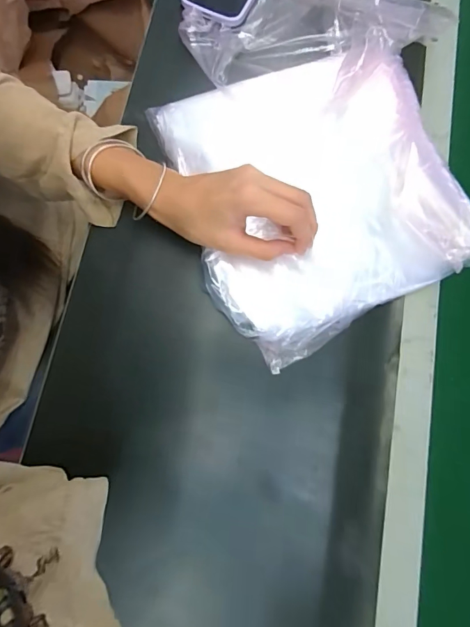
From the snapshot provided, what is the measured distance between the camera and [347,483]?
14.30 inches

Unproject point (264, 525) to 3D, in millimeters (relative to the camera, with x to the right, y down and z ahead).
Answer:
(26, 167, 369)

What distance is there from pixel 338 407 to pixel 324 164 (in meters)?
0.218

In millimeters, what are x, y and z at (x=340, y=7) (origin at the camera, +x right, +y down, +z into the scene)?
(107, -307, 353)

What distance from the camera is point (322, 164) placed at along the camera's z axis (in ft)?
1.154

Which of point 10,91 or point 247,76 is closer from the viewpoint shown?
point 10,91

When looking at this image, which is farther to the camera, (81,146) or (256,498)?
(256,498)

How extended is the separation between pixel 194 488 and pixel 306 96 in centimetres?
37.4

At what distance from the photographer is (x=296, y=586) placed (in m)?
0.359

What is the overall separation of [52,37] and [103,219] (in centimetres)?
98.5

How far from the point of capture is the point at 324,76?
0.371 meters

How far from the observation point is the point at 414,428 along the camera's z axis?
0.369 metres

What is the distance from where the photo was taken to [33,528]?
223 millimetres

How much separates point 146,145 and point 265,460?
32.4 centimetres

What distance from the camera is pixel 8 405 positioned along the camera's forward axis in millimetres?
470

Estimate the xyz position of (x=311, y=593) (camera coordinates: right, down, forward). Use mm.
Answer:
(61, 210, 357)

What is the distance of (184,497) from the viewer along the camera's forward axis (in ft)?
1.226

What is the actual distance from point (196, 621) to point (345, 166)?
0.389 m

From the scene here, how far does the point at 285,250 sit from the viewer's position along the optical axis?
0.335 metres

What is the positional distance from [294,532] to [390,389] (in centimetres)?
14.1
